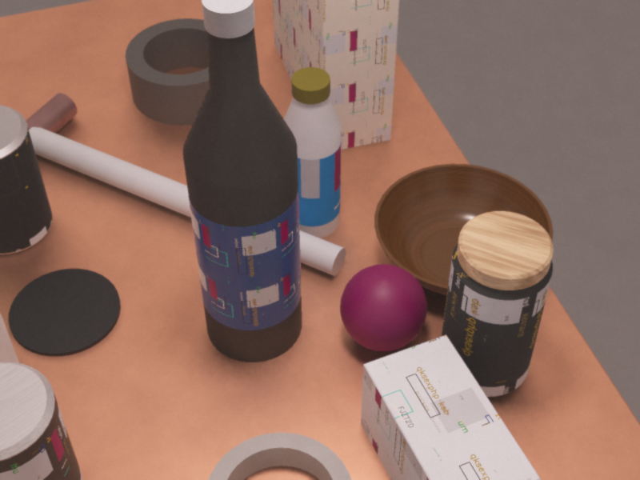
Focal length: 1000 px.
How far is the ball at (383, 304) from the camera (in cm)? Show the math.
True span ≈ 6.5 cm
Edge pixels: (383, 264), (383, 350)
Span in pixels = 350 - 264 = 86 px
Distance from the camera = focal length * true span / span in pixels = 1000 * 6.5 / 86 = 75.6 cm
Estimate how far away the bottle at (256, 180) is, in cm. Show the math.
True span ≈ 7.4 cm
Edge pixels: (186, 182), (298, 179)
Span in pixels = sqrt((298 - 186)^2 + (182 - 179)^2) = 112 px
Distance from the camera = focal length * true span / span in pixels = 1000 * 7.4 / 112 = 66.1 cm
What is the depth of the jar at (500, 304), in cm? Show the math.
True span ≈ 6.7 cm
Edge pixels: (447, 291), (542, 314)
Span in pixels = sqrt((542 - 447)^2 + (314 - 291)^2) = 98 px
Distance from the camera = focal length * true span / span in pixels = 1000 * 6.7 / 98 = 68.4 cm
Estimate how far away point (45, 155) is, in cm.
92.0
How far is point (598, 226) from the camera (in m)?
1.885
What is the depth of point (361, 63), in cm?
87.6
